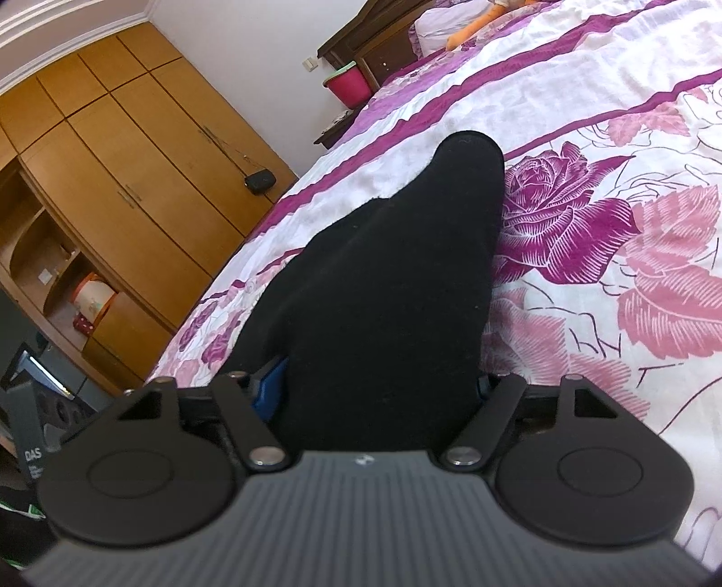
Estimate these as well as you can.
Say which is nearer to the lens: the point at <592, 86> or the point at <156, 257>.
1: the point at <592, 86>
2: the point at <156, 257>

1

Say the depth of the point at <234, 123>.
1: 236 centimetres
2: 337 centimetres
3: 116 centimetres
4: 165 centimetres

1

Checking: how far is the point at <129, 363> from my camera right now?
1: 153 centimetres
2: 309 centimetres

1

Tell me the distance from the viewpoint to the point at <171, 188>.
1: 332 centimetres
2: 104 centimetres
3: 186 centimetres

3

Where along the depth axis is the point at <275, 536>, counting from the camera?
1: 2 centimetres
2: 4 centimetres

2

Give me the range from the camera to the point at <145, 171>.
1: 279 centimetres
2: 173 centimetres

2

